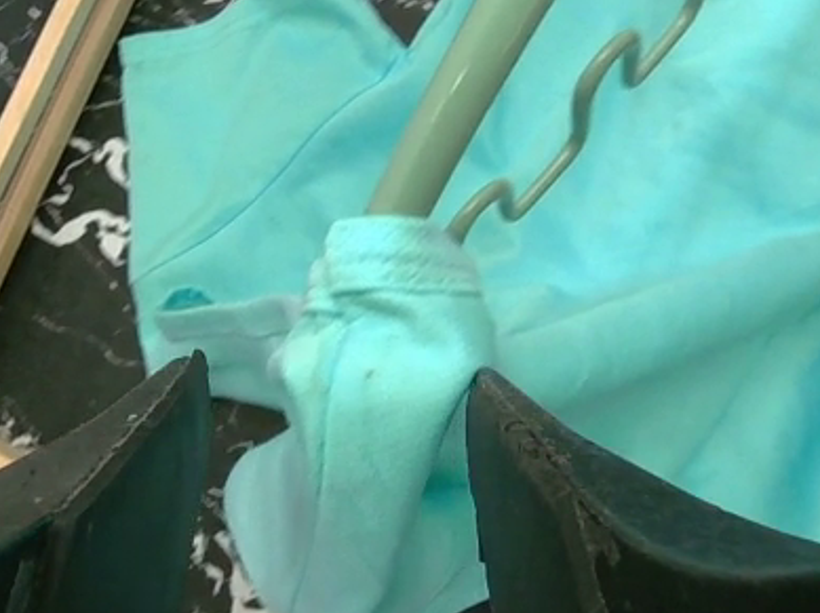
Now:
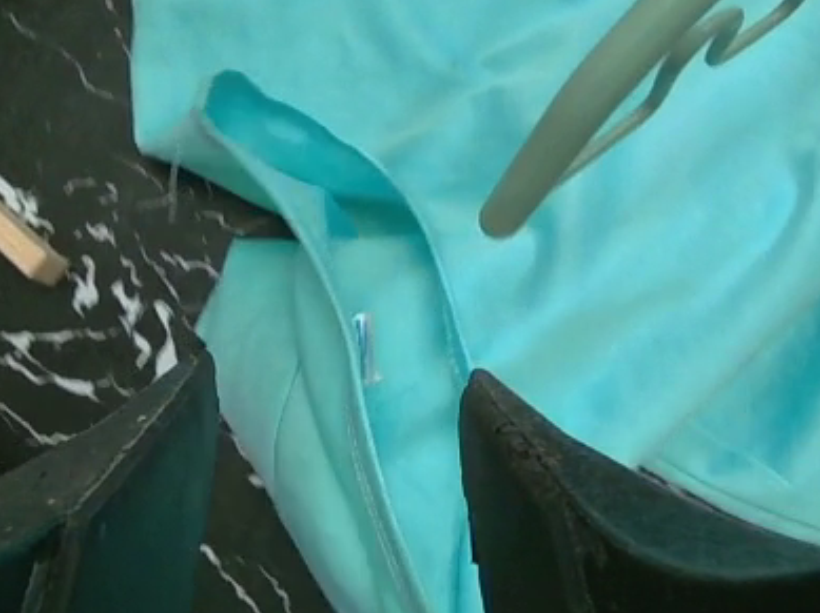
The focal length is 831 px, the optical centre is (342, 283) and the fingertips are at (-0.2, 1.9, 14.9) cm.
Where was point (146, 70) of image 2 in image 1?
[153, 338]
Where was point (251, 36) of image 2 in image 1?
[232, 287]
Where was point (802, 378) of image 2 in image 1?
[801, 464]
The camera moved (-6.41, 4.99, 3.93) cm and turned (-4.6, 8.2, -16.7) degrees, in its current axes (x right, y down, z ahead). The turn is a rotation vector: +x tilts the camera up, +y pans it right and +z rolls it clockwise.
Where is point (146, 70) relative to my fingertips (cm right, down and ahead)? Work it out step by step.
Match in image 1: (153, 338)
Lens distortion: small
Corrected for the turn = (153, 338) rotated by (4.6, -8.2, 16.7) degrees = (26, 196)
Disparity in y = 196 - 70 = 126 px
Pixels from centre = 196 - 283 = -87 px
Depth = (focal length × move down - pixels from centre × move ahead) / disparity = (831 × 4.99 - (-87) × 3.93) / 126 = (4146.69 - (-341.91)) / 126 = 4488.6 / 126 = 35.6 cm
Right of the camera = (x - centre x) × depth / focal length = (146 - 342) × 35.6 / 831 = -8.4 cm
Down from the camera = (y - centre y) × depth / focal length = (70 - 283) × 35.6 / 831 = -9.1 cm
From the fingertips = (right, down, depth) - fingertips = (-8.4, -9.1, 35.6) - (-0.2, 1.9, 14.9) = (-8.2, -11.0, 20.7) cm
Is that point where the fingertips would close? no
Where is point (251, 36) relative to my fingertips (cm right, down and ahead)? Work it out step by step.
Match in image 1: (232, 287)
Lens distortion: small
Corrected for the turn = (232, 287) rotated by (4.6, -8.2, 16.7) degrees = (122, 170)
Disparity in y = 170 - 36 = 134 px
Pixels from centre = 170 - 283 = -113 px
Depth = (focal length × move down - pixels from centre × move ahead) / disparity = (831 × 4.99 - (-113) × 3.93) / 134 = (4146.69 - (-444.09)) / 134 = 4590.78 / 134 = 34.3 cm
Right of the camera = (x - centre x) × depth / focal length = (251 - 342) × 34.3 / 831 = -3.8 cm
Down from the camera = (y - centre y) × depth / focal length = (36 - 283) × 34.3 / 831 = -10.2 cm
From the fingertips = (right, down, depth) - fingertips = (-3.8, -10.2, 34.3) - (-0.2, 1.9, 14.9) = (-3.6, -12.1, 19.4) cm
Is that point where the fingertips would close? no
